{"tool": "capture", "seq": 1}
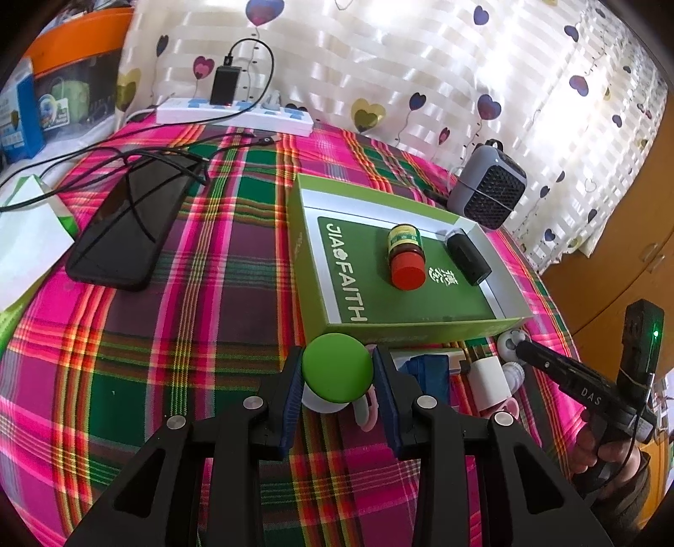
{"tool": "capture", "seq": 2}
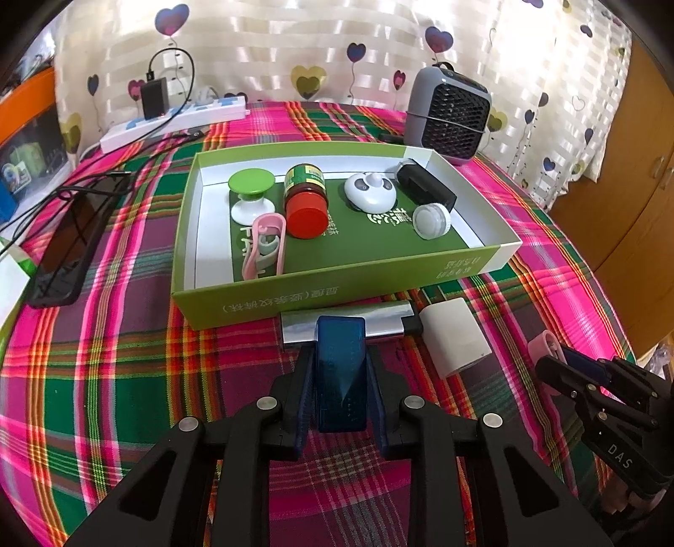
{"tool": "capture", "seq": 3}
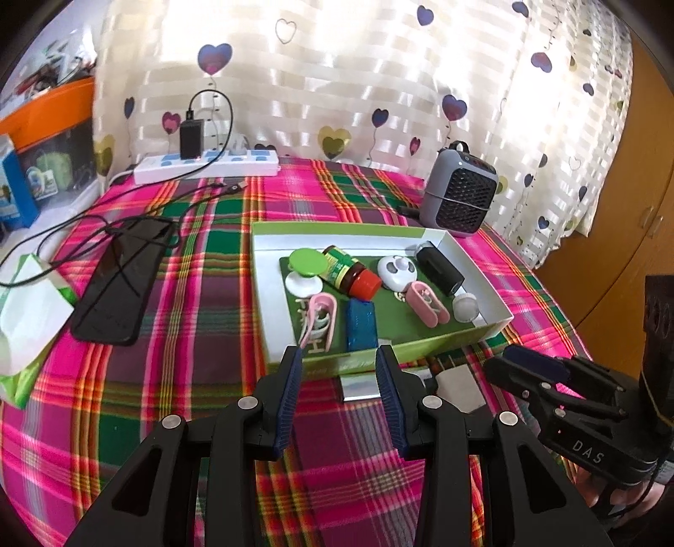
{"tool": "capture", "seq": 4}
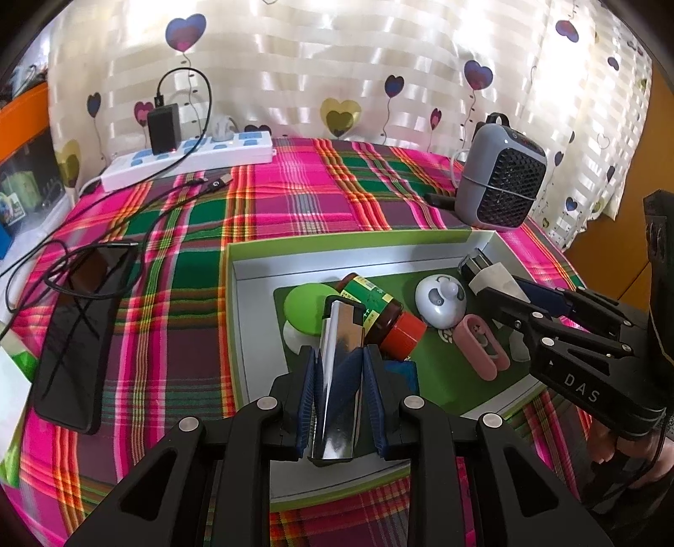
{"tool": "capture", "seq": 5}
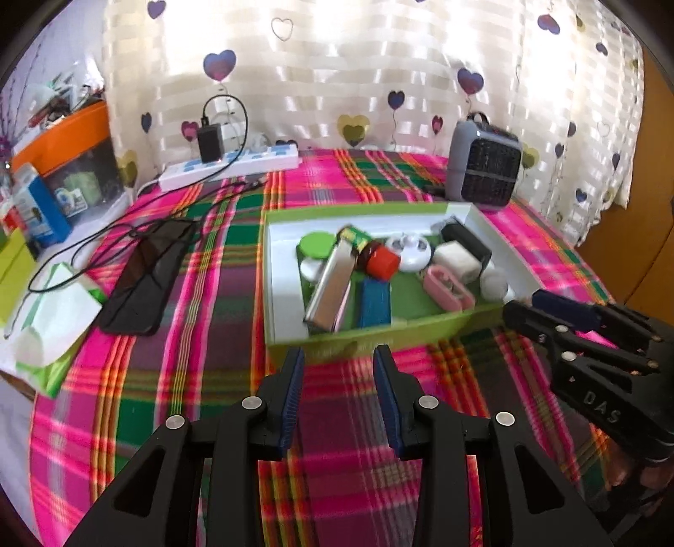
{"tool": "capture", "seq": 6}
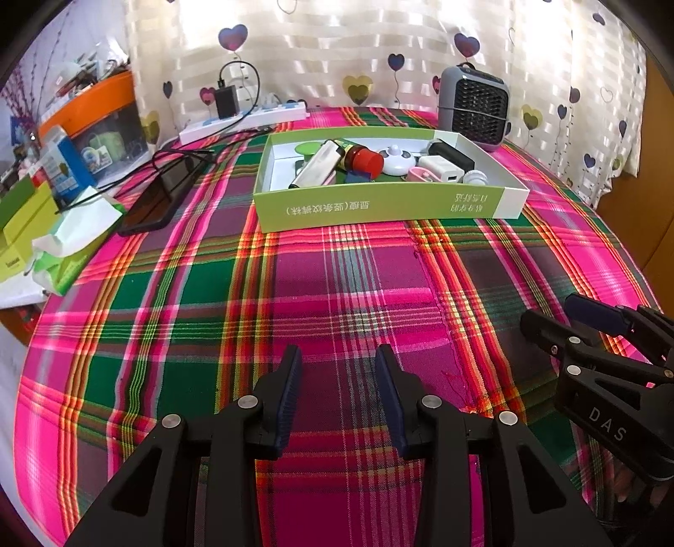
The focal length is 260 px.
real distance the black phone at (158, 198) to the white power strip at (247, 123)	27 centimeters
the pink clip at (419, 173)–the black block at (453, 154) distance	6 centimeters
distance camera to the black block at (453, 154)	23 centimeters
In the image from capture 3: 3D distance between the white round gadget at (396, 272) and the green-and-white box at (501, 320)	12 centimeters
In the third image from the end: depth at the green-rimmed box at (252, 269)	17 centimeters
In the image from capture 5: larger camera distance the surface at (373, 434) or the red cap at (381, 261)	the red cap at (381, 261)
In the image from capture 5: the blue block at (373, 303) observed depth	19 centimeters
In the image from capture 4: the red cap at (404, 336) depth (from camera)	14 centimeters
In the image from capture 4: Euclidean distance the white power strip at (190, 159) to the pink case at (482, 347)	37 centimeters
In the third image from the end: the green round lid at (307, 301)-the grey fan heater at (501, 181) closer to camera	the green round lid
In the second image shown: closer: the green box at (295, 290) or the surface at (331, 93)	the green box at (295, 290)
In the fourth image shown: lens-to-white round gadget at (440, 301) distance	17 centimeters
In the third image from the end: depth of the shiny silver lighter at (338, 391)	11 centimeters
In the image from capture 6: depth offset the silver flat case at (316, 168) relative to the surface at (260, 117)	-20 centimeters
